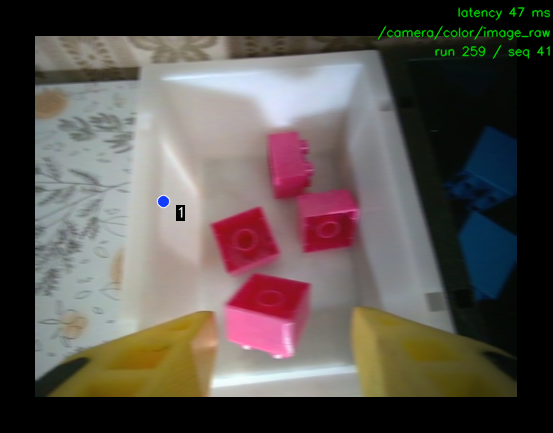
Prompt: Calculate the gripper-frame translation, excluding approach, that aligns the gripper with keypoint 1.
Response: Left 5.5 cm, up 1.9 cm.

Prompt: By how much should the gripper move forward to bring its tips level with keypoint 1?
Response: ~5.5 cm.

